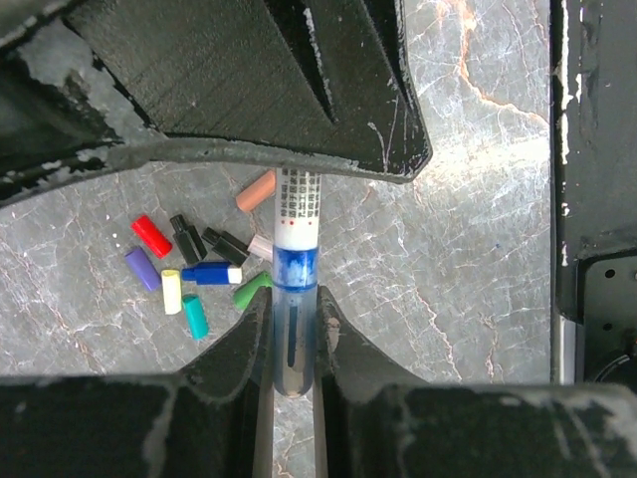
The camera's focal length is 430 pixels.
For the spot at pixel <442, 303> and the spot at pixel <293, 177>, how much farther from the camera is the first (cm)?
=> 19.8 cm
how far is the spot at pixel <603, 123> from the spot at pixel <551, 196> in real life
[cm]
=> 5.0 cm
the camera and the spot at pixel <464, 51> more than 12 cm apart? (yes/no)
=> yes
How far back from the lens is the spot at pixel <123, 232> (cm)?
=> 29.3 cm
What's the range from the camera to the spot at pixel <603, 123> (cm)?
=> 26.1 cm
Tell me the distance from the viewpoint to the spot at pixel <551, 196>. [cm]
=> 27.7 cm
